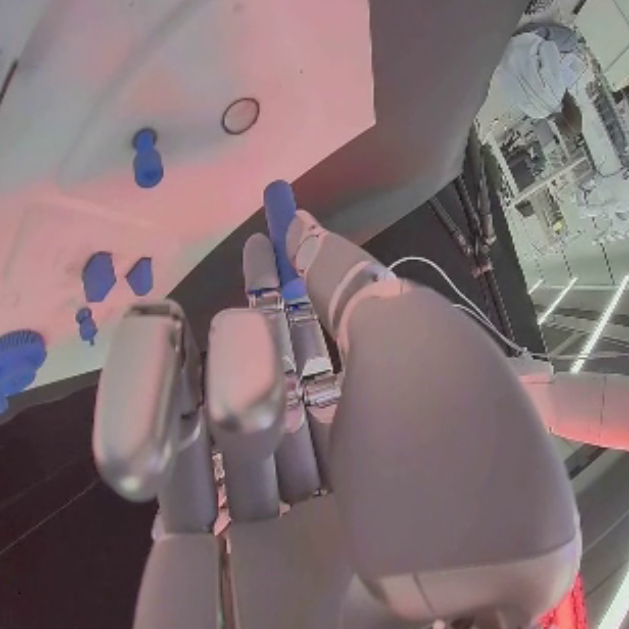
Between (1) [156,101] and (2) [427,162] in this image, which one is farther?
(2) [427,162]

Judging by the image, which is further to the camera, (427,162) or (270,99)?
(427,162)

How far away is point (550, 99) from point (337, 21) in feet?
6.888

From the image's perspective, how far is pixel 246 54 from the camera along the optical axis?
106 millimetres

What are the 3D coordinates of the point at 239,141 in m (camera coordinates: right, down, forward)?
(-0.048, -0.083, 0.155)

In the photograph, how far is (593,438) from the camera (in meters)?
0.241

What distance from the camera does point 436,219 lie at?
0.626 metres

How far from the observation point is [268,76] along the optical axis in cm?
12.5

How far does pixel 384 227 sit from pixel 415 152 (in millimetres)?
298

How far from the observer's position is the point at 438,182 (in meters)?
0.516

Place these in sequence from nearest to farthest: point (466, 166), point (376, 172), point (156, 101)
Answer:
point (156, 101) → point (376, 172) → point (466, 166)

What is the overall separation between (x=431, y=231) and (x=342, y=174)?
17.22 inches

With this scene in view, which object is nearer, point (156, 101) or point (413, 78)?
point (156, 101)

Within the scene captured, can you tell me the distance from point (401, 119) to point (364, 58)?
0.103 metres

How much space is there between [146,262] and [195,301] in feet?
0.512

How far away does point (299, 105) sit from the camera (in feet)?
0.510

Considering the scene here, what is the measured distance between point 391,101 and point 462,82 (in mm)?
94

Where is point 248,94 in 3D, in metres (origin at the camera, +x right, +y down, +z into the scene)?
(-0.038, -0.092, 0.128)

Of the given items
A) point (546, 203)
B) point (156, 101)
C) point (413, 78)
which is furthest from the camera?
point (546, 203)

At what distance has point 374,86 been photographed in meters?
0.173

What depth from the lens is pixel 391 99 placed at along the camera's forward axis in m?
0.196

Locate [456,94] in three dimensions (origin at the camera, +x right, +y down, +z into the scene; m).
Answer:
(0.141, -0.190, 0.230)

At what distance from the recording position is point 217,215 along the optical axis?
8.38 inches
